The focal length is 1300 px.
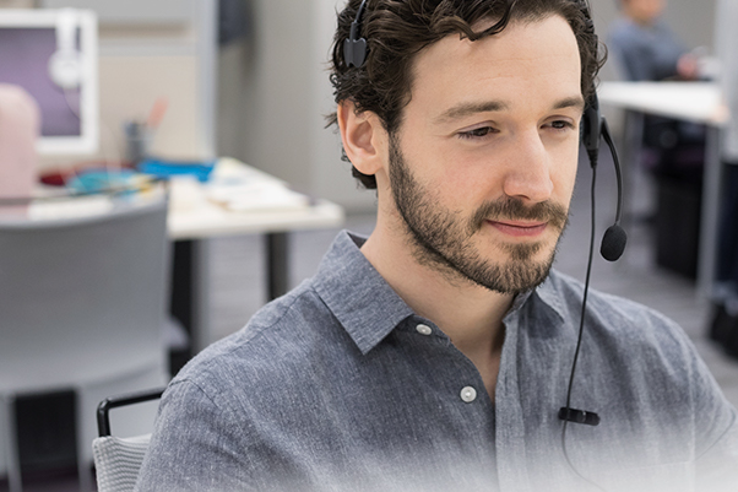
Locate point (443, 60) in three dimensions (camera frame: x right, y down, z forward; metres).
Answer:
(0.05, -0.13, 0.93)

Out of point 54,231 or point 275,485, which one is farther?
point 54,231

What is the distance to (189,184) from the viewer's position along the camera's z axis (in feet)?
9.95

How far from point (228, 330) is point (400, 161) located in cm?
309

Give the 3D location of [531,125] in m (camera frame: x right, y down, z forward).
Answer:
(0.12, -0.09, 0.91)

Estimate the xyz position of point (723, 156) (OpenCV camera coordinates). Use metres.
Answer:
(1.14, -0.29, 4.07)

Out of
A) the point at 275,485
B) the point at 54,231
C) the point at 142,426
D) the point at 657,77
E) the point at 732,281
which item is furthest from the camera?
the point at 657,77

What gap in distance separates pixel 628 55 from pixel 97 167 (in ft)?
9.95

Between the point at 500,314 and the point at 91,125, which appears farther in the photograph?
the point at 91,125

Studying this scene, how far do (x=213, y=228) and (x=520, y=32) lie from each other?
1.77 m

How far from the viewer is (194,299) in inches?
116

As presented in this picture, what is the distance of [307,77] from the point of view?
18.1 ft

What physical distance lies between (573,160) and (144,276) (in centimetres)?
134

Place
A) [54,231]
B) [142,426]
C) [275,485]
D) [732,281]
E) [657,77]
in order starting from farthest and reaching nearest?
[657,77] → [732,281] → [54,231] → [142,426] → [275,485]

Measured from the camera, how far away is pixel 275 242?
2783 mm

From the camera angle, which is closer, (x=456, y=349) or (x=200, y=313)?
(x=456, y=349)

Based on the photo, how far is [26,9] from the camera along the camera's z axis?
3.09 meters

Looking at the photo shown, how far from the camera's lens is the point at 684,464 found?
102 cm

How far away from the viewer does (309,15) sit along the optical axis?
17.9ft

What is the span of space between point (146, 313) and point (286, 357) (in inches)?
51.5

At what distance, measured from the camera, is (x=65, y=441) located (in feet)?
7.19

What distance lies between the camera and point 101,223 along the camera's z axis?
2058 millimetres

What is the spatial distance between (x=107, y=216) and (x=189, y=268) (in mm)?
1013
